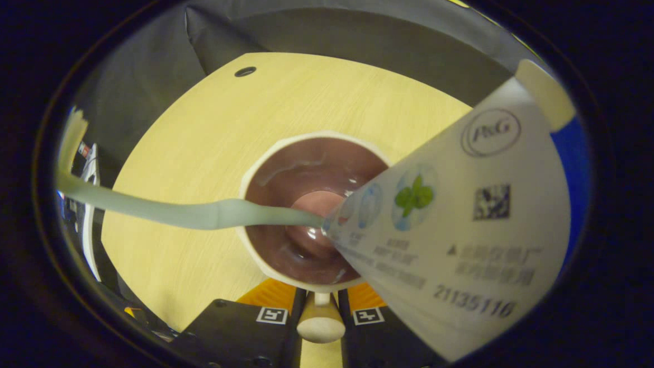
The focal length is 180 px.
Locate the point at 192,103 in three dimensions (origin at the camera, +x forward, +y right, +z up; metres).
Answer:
(0.296, -0.323, 0.224)

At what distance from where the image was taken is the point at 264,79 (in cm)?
30.3

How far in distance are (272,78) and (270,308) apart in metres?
0.41

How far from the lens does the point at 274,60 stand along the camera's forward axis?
0.33 m

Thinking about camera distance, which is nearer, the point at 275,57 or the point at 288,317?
the point at 288,317

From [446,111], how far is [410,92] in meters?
0.08

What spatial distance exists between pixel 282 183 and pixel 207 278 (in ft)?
0.65

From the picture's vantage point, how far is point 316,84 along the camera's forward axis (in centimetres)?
28.4

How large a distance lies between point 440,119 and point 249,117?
33.4 cm

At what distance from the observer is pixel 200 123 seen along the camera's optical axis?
0.27 meters

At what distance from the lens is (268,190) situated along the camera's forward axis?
10.7 cm

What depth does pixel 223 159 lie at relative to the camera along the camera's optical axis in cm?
23.0

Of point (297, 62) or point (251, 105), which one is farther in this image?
point (297, 62)

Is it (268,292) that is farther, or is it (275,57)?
(275,57)

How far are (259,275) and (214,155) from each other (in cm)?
20.7

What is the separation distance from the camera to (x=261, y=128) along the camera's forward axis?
0.25 metres

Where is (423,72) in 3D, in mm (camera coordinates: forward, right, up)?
(294, 230, 298)

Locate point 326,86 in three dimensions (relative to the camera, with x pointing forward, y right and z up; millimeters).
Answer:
(281, 0, 200)

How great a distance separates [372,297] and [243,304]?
72mm

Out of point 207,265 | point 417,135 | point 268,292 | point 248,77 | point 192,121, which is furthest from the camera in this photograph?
point 248,77

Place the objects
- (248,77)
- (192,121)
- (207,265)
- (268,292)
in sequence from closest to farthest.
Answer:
(268,292) < (207,265) < (192,121) < (248,77)

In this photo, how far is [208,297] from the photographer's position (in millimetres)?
152

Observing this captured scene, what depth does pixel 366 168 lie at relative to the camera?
11.3cm
